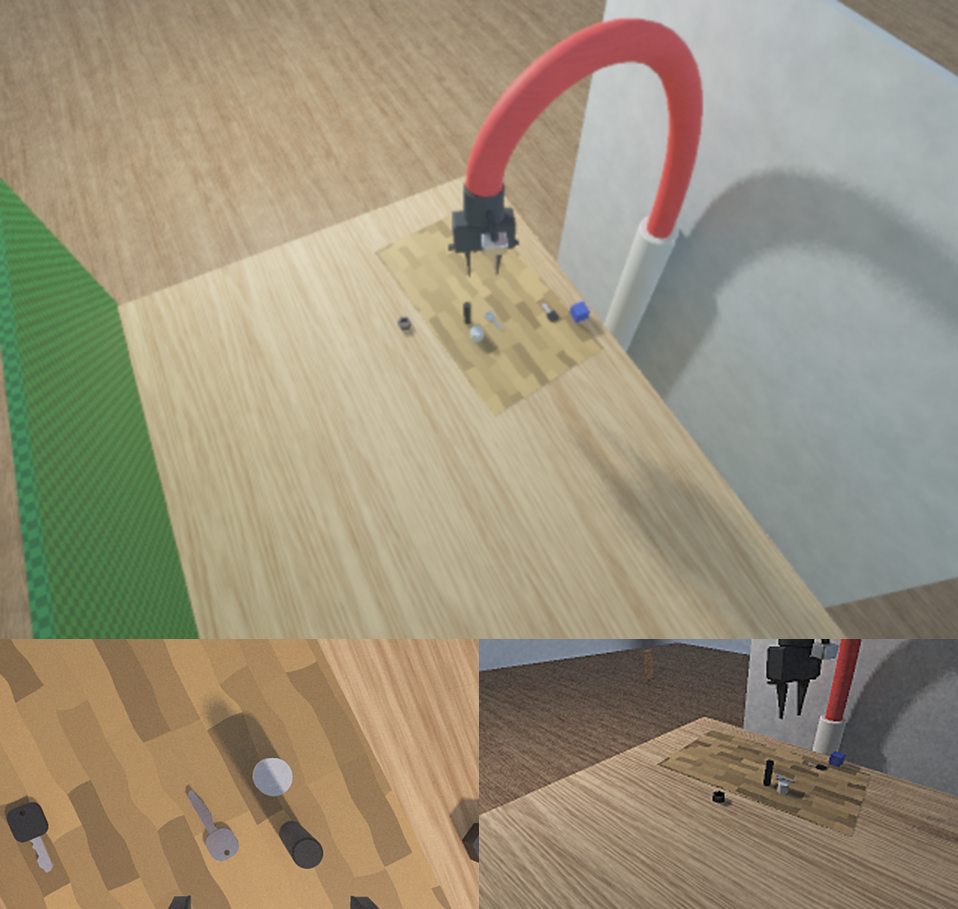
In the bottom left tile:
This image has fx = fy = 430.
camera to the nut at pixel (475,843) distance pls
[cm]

approximately 28.5 centimeters

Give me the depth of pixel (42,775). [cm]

approximately 29.0 centimeters

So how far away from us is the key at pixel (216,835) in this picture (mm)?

approximately 291 millimeters

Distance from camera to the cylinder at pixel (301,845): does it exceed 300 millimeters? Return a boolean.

false

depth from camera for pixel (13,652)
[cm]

approximately 28.7 centimeters

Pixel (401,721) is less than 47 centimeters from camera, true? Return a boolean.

true

